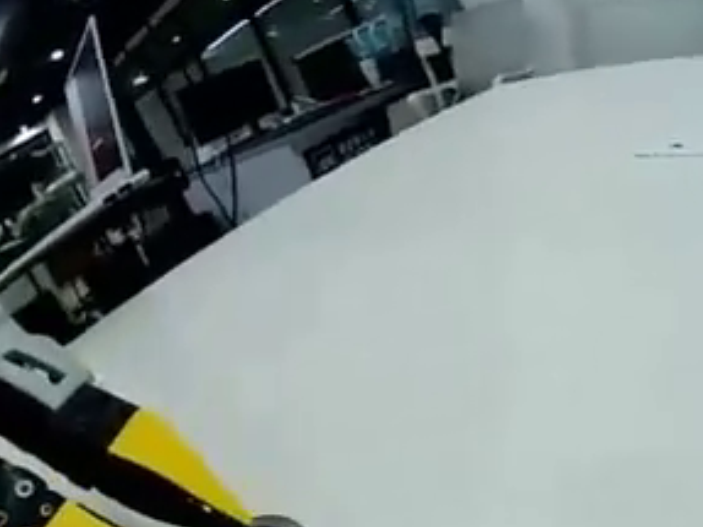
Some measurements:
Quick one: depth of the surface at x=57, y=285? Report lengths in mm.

I'd estimate 3312 millimeters.

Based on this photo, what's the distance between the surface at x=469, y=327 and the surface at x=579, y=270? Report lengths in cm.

That's roughly 6.3 centimeters.

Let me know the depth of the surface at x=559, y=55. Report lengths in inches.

I'd estimate 81.0 inches.

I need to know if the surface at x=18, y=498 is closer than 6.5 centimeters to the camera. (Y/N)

N

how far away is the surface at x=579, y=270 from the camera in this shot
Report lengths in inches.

It's about 9.2 inches away.

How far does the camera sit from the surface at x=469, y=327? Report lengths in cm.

22.7 centimeters from the camera.

